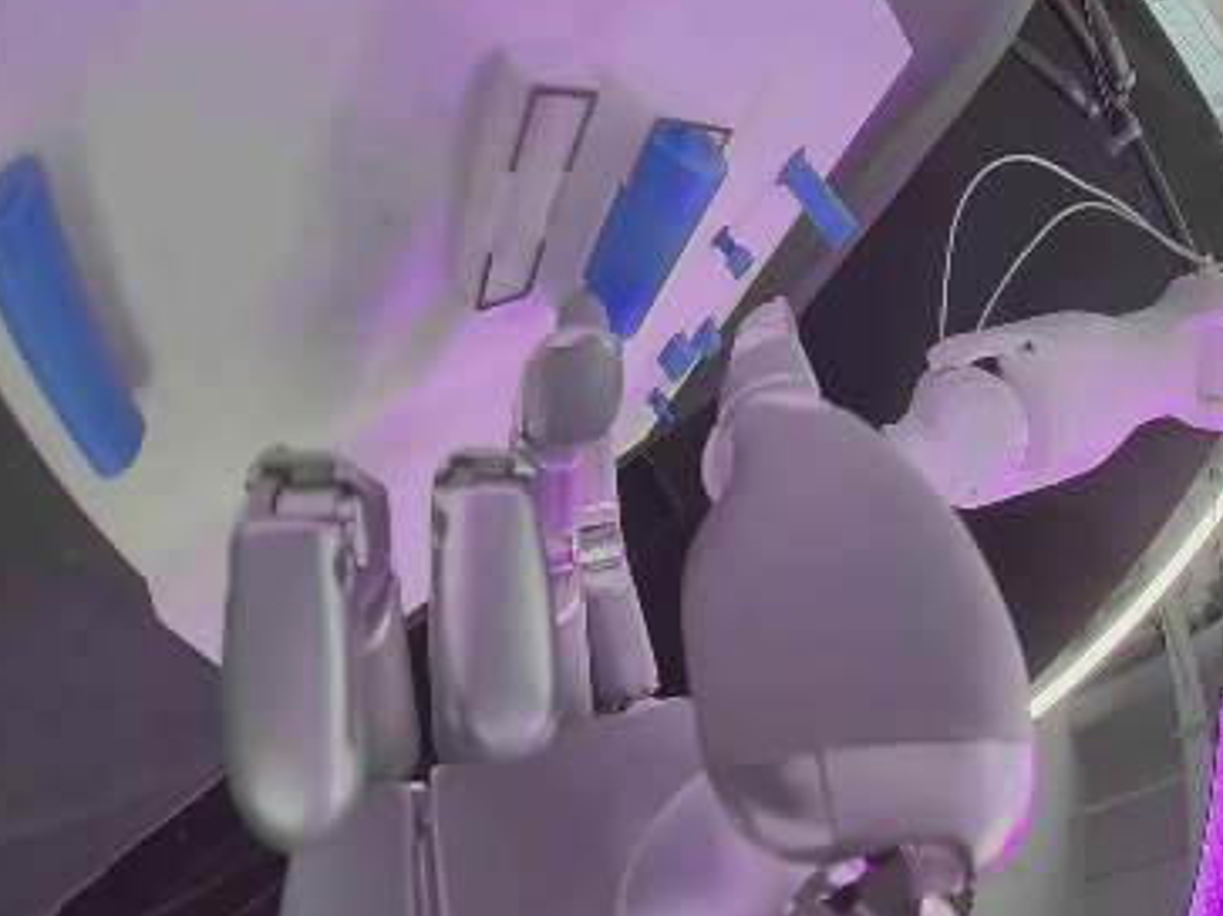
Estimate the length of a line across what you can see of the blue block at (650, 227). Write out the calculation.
Actual size ≈ 2.1 cm
Edge pixels: (614, 206), (681, 245)
Size in pixels = √((681 − 614)² + (245 − 206)²) = 78 px
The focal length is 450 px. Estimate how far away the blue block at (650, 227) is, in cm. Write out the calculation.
Depth = focal length × actual size ÷ size in pixels = 450 × 2.1 ÷ 78 = 12.1 cm
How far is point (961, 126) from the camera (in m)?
0.503
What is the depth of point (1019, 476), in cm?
27.9
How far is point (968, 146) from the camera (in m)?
0.507
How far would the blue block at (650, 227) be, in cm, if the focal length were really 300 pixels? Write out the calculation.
Depth = focal length × actual size ÷ size in pixels = 300 × 2.1 ÷ 78 = 8.1 cm
